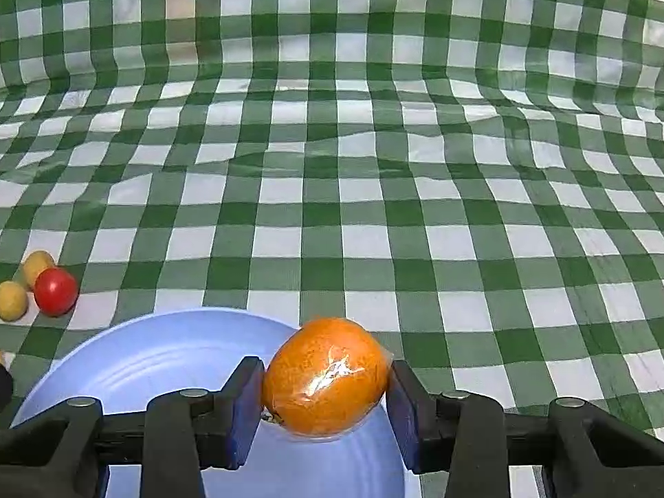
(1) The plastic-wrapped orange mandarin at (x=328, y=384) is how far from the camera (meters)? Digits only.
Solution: 0.132
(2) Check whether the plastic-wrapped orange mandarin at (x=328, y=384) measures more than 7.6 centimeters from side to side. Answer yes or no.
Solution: No.
